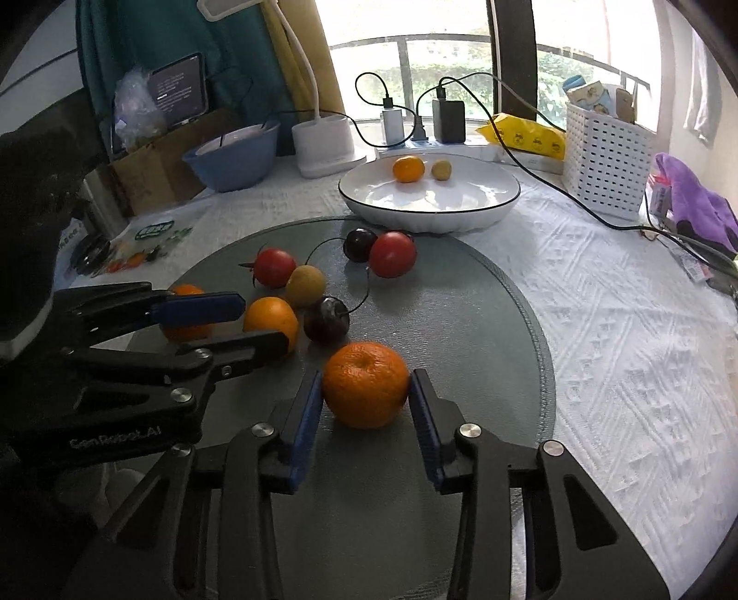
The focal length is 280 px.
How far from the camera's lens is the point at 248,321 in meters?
0.15

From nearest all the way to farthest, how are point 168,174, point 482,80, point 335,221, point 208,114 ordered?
point 335,221 < point 168,174 < point 208,114 < point 482,80

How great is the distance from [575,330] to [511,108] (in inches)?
16.03

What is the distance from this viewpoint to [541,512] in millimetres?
47

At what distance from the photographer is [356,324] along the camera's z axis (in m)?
0.17

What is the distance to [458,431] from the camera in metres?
0.07

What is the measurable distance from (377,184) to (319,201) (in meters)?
0.07

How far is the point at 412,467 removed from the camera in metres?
0.11

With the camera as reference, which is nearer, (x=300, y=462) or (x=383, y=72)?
(x=300, y=462)

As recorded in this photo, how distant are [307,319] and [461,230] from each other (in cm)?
13.7

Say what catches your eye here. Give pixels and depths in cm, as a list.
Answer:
- large orange [364,385]: 10.7 cm

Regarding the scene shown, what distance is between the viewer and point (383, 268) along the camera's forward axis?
0.606 feet

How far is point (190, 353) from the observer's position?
0.10 meters

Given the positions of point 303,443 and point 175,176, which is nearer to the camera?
point 303,443

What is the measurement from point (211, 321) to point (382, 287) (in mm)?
113

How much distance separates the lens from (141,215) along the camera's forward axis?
1.382ft

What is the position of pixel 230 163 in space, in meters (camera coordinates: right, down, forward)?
(-0.189, -0.197, 0.337)

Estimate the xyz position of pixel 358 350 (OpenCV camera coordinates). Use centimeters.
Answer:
(-0.3, 2.0, 11.9)
